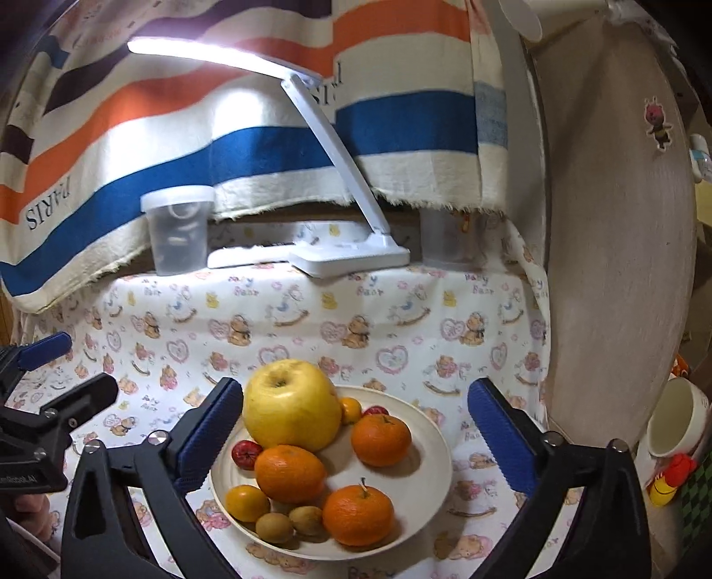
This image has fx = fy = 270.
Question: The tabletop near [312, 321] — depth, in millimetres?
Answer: 287 millimetres.

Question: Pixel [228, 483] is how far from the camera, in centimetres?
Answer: 15.5 centimetres.

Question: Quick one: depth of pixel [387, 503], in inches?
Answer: 5.4 inches.

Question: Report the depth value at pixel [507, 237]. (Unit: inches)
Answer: 12.2 inches.

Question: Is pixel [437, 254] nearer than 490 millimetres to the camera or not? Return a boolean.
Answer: True

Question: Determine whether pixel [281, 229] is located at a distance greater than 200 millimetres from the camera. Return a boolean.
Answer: True

